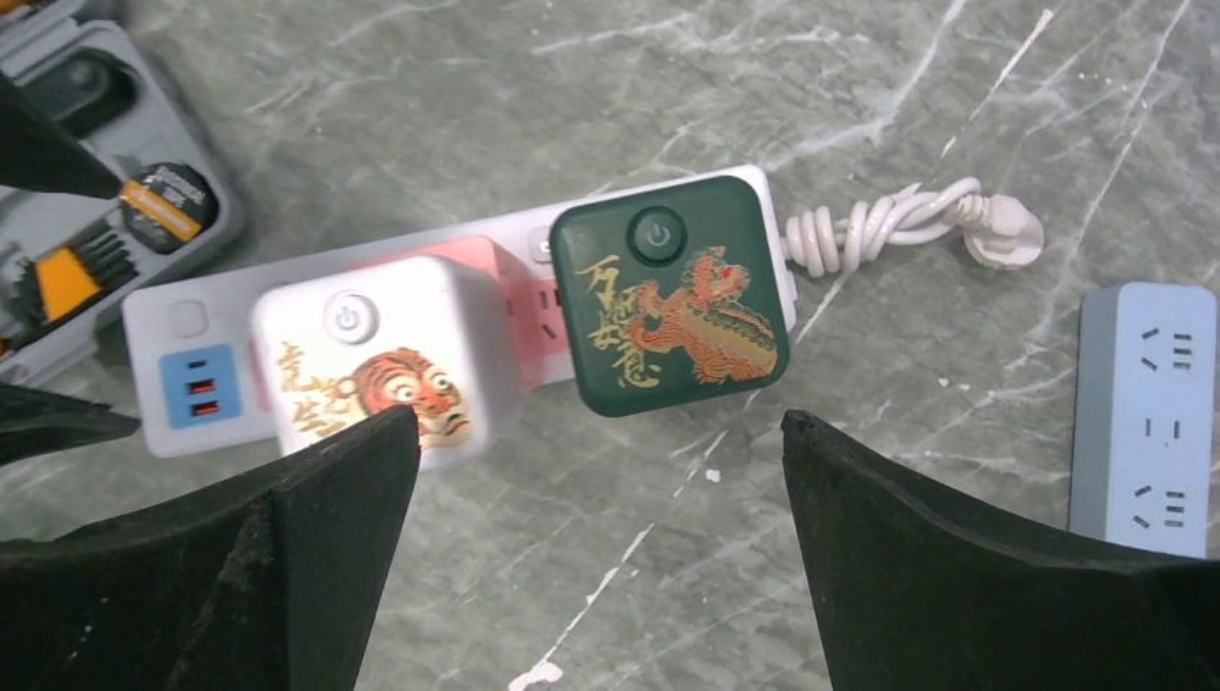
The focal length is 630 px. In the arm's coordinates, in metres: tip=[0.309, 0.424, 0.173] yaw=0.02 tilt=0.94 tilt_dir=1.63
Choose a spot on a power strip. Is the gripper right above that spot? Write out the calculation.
Power strip: pixel (1145, 389)
Going straight down, the gripper lands at: (602, 418)
Error right in the image ≈ 0.232 m
Error up in the image ≈ 0.007 m
Image right, in the arm's axes = (cos(yaw), sin(yaw)) = (cos(0.02), sin(0.02)) = (1.000, 0.020)
Image up, in the arm's axes = (-sin(yaw), cos(yaw)) = (-0.020, 1.000)
Move = error right * image right + error up * image up = 0.232 * (1.000, 0.020) + 0.007 * (-0.020, 1.000) = (0.232, 0.012) m
New position = tip + move = (0.309, 0.424) + (0.232, 0.012) = (0.541, 0.436) m
Distance to move = sqrt(0.232^2 + 0.012^2) = 0.232 m
Lined up (within 0.02 m)? 0.232 >= 0.02, so no
